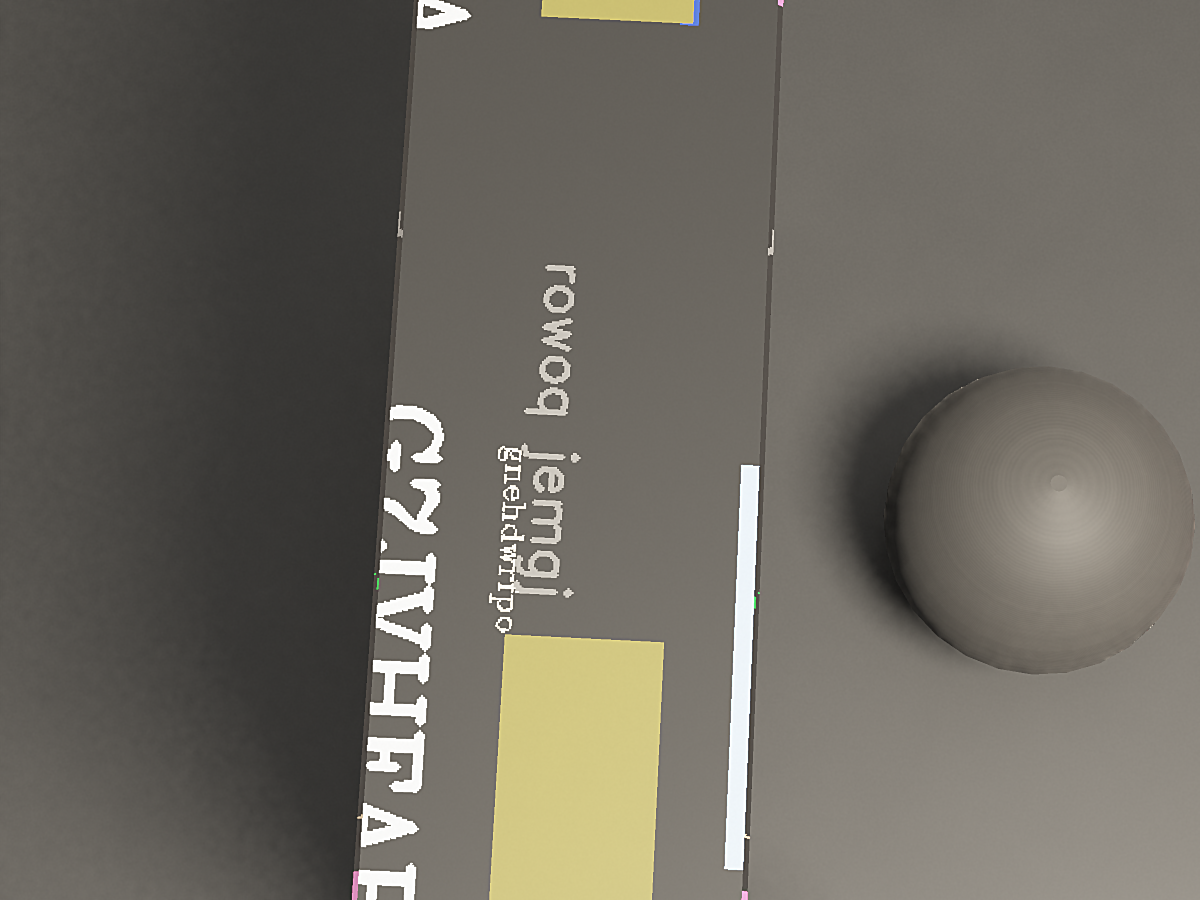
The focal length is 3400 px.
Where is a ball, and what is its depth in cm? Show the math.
Pixel: (1039, 520)
Opposite edges: (897, 463), (1183, 577)
Apparent size = √((1183 - 897)² + (577 - 463)²) = 308 px
Real size ≈ 6.5 cm
Depth = focal length · real size / apparent size = 3400 · 6.5 / 308 = 71.8 cm
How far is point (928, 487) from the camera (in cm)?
71.6
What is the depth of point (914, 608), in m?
0.73
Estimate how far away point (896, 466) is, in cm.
73.3
